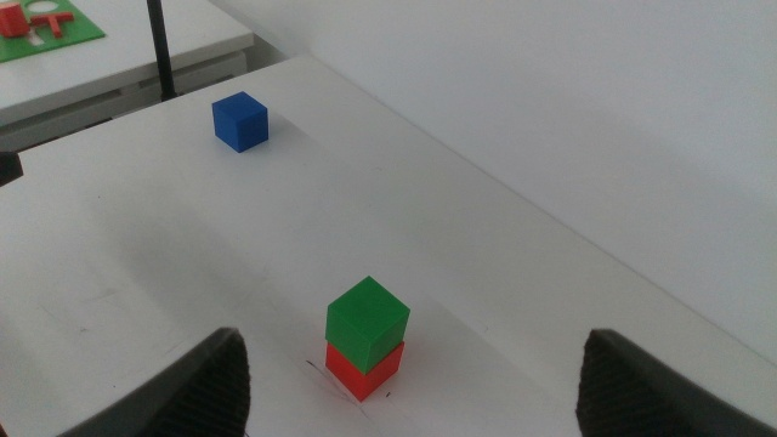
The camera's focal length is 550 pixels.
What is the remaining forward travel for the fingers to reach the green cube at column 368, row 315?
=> 291 mm.
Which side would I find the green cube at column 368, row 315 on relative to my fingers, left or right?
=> Left.
